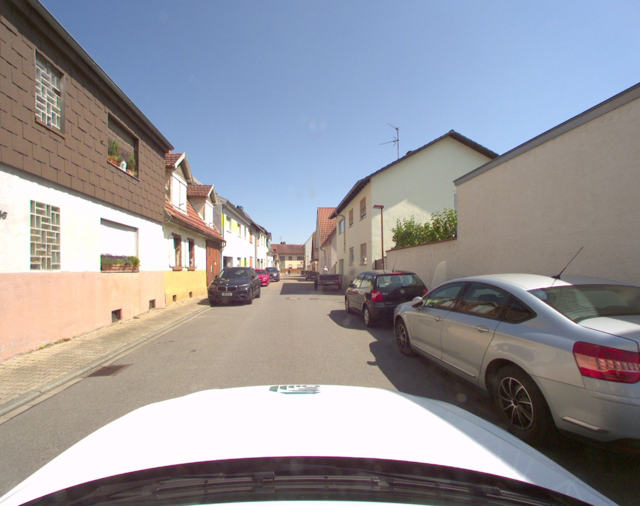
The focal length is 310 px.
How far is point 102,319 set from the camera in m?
7.14

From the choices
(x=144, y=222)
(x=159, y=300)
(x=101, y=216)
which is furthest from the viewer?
(x=159, y=300)

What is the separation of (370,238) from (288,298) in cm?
614

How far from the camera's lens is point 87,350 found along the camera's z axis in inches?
212

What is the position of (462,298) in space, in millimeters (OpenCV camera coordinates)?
(1742, 561, 4048)

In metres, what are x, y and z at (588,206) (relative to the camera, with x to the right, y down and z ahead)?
(4.21, -0.72, 5.45)

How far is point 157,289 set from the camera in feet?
34.4

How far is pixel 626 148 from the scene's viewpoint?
4921mm

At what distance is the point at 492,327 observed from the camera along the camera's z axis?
3329mm

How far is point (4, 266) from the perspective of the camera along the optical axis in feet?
14.9

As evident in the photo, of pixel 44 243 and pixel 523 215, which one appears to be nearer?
pixel 44 243

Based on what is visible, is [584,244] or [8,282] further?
[584,244]

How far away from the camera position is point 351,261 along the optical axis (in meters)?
23.9

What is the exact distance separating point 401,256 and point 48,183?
11.6m

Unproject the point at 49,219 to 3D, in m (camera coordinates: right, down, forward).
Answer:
(-5.25, -0.64, 5.59)

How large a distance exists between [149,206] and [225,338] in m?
5.84

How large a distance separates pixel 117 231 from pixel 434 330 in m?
8.27

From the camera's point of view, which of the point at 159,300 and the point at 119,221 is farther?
the point at 159,300

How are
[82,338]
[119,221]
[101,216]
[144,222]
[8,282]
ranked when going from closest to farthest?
[8,282] → [82,338] → [101,216] → [119,221] → [144,222]

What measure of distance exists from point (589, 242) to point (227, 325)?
7.53 m

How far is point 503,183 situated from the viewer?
743 centimetres

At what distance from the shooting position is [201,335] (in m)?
6.89

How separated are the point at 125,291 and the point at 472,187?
9.79 meters
